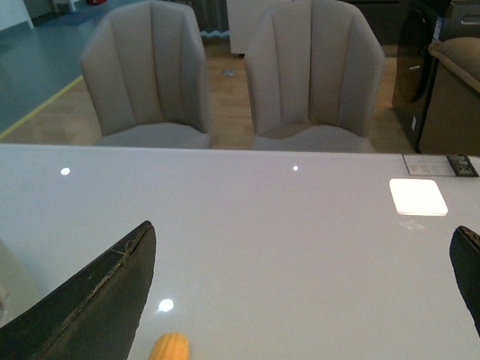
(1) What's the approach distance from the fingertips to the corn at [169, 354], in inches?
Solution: 5.6 inches
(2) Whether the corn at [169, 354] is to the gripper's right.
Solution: No
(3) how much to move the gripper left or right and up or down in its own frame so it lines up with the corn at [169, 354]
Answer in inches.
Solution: 4.6 inches left and 11.7 inches down
